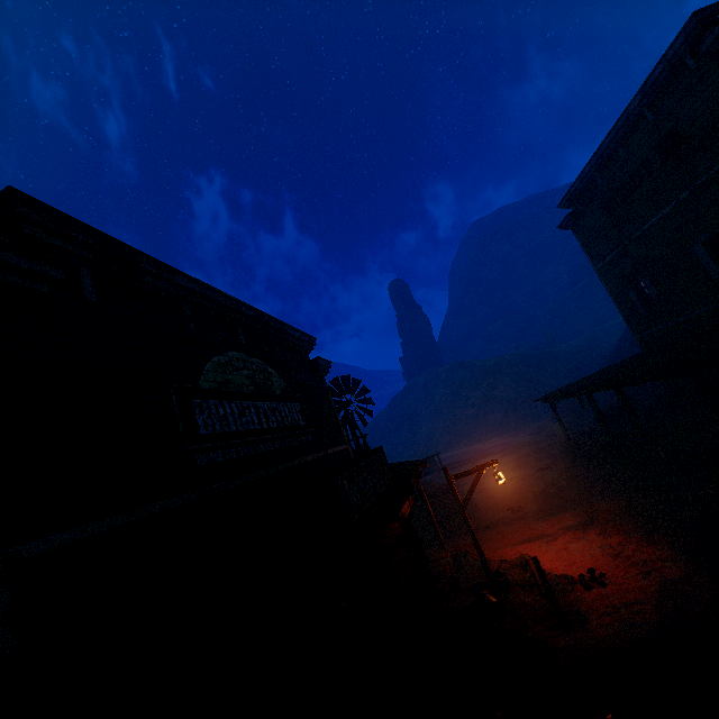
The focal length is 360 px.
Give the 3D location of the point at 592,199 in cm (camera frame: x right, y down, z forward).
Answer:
(1117, -767, 1722)

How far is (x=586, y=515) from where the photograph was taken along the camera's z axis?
12289mm

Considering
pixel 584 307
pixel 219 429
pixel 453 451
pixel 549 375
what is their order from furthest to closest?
pixel 584 307
pixel 549 375
pixel 453 451
pixel 219 429

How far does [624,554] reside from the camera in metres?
9.17

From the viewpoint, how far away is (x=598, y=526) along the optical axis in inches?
440

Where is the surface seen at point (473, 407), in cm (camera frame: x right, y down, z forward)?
(1712, 717, 5397)

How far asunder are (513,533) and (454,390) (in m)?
48.2

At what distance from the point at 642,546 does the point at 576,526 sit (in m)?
2.63

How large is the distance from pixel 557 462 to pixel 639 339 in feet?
26.1

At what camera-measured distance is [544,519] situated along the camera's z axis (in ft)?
43.7

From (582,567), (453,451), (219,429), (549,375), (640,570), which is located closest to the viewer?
(219,429)

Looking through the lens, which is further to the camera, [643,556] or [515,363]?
[515,363]

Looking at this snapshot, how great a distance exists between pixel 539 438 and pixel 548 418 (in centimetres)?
831

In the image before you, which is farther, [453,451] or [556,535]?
[453,451]

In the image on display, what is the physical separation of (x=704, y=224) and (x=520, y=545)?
12.9 meters

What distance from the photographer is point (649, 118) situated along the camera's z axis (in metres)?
13.0

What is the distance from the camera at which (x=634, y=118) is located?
1356 cm

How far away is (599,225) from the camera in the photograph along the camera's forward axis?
17406 millimetres

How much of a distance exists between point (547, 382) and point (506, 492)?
36.1 metres

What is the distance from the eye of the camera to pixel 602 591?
807cm

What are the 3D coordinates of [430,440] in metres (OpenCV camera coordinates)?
(11.22, 12.81, 56.53)

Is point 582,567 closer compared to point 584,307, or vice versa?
point 582,567

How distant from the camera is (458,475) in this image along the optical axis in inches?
428
